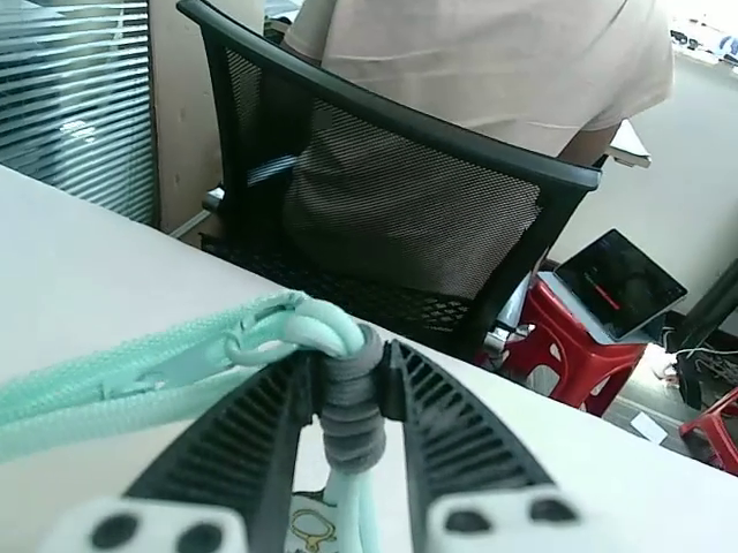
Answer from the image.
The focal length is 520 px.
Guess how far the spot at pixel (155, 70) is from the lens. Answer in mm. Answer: around 1238 mm
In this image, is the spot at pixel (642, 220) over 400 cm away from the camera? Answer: no
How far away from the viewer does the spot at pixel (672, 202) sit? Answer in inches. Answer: around 83.0 in
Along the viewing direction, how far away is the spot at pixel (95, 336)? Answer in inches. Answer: around 16.9 in
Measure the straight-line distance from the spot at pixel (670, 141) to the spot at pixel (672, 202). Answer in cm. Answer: around 25.1 cm
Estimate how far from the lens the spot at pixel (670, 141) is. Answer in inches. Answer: around 79.0 in
